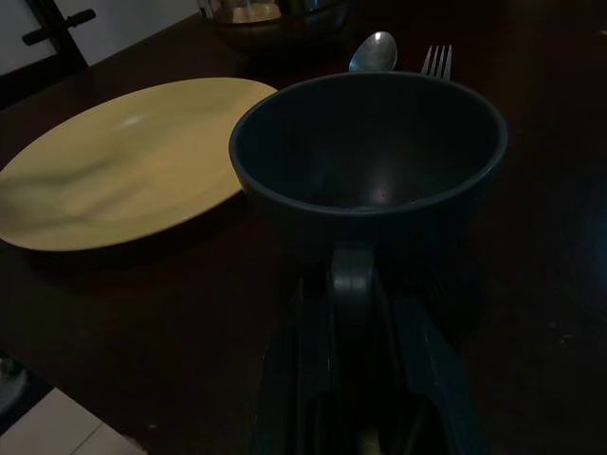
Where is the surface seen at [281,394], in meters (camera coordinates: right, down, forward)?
(-0.004, 0.030, 0.068)

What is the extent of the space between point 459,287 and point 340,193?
0.063 meters

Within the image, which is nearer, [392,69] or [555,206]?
[555,206]

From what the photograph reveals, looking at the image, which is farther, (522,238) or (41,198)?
(41,198)

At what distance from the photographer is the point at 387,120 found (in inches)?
6.24

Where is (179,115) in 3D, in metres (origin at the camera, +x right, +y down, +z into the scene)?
(-0.103, -0.089, 0.319)

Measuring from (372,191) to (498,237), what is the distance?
6.1 centimetres

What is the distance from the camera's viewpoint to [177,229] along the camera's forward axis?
0.681 feet

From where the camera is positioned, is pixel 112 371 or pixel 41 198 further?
pixel 41 198

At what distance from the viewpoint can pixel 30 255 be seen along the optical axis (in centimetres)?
21.1

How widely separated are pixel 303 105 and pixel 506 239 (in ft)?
0.352

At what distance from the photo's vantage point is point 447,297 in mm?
152

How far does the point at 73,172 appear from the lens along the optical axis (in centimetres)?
27.5

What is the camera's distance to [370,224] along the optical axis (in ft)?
0.304

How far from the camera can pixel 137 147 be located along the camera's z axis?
11.63 inches

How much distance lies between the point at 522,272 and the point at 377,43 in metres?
0.217

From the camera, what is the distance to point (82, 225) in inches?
8.51

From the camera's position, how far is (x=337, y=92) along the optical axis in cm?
15.6

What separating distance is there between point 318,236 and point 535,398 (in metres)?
0.089

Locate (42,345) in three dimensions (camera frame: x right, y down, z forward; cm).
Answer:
(-11.4, 5.4, 16.7)

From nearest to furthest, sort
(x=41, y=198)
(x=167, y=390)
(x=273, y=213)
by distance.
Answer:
(x=273, y=213) < (x=167, y=390) < (x=41, y=198)

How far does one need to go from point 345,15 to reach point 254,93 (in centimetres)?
13.7

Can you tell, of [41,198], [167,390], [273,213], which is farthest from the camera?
[41,198]
